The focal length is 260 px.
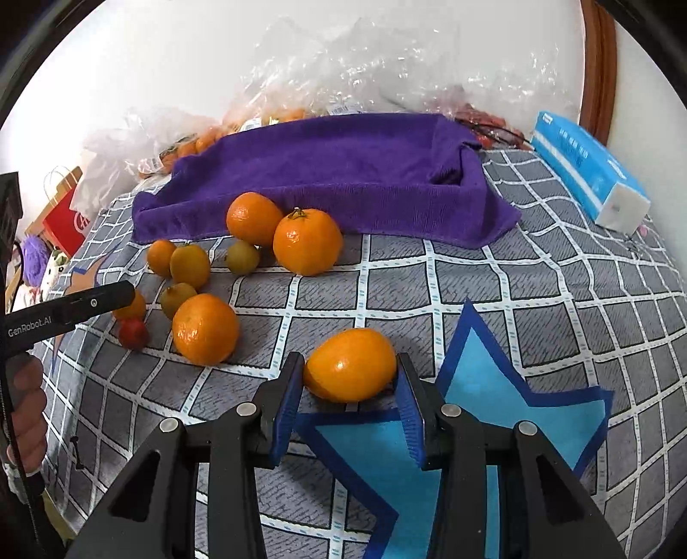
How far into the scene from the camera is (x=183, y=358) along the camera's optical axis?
5.48 inches

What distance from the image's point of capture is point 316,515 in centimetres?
8.0

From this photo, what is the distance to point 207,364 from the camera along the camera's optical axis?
0.411 ft

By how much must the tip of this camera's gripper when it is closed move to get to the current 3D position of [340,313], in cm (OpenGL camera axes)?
(-0.6, 2.5, -1.9)

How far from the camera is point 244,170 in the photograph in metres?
0.29

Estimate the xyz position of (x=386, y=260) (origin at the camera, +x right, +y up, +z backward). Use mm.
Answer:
(24, 21, -168)

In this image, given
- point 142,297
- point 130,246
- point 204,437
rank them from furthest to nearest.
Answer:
point 130,246, point 142,297, point 204,437

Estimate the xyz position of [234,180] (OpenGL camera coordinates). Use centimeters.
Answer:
(-13.7, 13.4, -27.7)

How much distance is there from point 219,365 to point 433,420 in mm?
119

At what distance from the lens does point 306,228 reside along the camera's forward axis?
0.491 ft

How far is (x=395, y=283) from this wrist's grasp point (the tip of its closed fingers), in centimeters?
5.6

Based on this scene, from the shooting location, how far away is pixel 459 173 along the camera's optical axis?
7.29 inches

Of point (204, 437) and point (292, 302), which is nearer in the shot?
point (204, 437)

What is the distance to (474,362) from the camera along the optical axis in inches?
4.64

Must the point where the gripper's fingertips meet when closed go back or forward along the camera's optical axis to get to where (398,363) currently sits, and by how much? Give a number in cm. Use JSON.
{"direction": "back", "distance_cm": 2.1}

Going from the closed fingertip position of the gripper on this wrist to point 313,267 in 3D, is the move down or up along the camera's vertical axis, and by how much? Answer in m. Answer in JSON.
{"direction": "up", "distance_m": 0.052}

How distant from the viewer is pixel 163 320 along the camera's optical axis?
161mm

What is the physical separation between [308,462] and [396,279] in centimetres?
11.0

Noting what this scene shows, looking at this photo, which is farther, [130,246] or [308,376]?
[130,246]

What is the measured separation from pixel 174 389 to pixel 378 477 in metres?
0.12

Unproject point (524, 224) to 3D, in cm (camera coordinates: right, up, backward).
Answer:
(14.4, 5.6, -17.7)

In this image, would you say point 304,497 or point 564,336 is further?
point 564,336

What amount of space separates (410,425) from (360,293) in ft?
0.29

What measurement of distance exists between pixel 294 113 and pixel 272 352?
1.289ft

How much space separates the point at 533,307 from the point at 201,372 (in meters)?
0.19

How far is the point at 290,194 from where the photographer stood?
0.18 m

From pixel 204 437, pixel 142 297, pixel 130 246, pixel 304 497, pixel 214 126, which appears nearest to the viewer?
pixel 204 437
